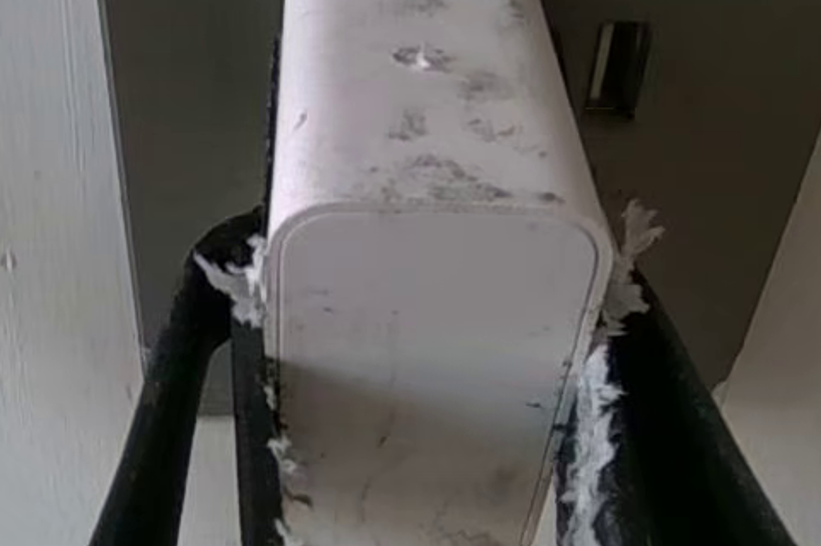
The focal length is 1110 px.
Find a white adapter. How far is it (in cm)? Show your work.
Position in the image: (439, 236)
Opposite edges: (263, 268), (604, 278)
Size in the image = sqrt((604 - 263)^2 + (278 - 268)^2) = 341 px
Real size ≈ 2.9 cm
Distance from the camera = focal length * real size / size in the image = 1110 * 2.9 / 341 = 9.4 cm
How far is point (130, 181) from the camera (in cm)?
13.9
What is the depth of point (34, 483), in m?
0.19
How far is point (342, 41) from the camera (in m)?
0.11
